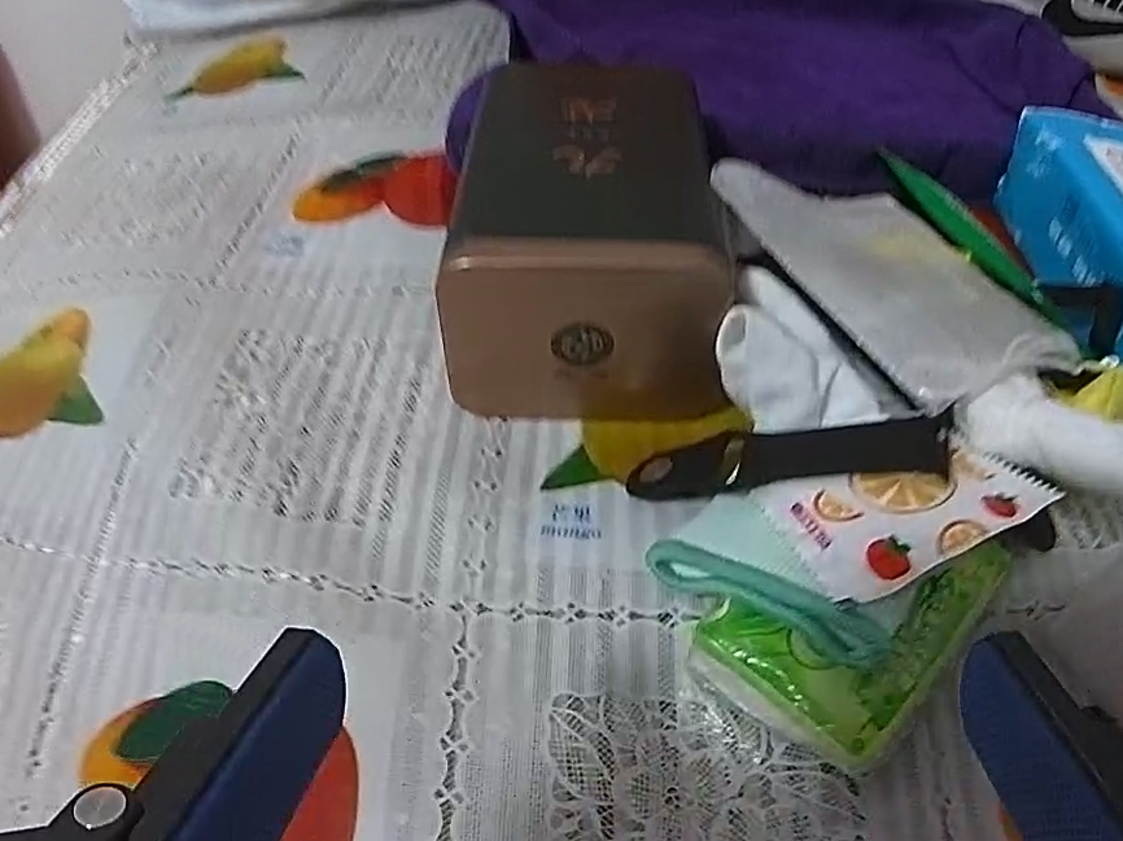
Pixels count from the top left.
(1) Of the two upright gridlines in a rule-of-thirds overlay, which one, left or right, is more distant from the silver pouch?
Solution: left
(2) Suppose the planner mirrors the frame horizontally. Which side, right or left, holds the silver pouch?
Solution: left
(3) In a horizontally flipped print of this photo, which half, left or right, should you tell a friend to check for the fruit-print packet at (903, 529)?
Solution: left
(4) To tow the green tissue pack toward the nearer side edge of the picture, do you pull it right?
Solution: yes
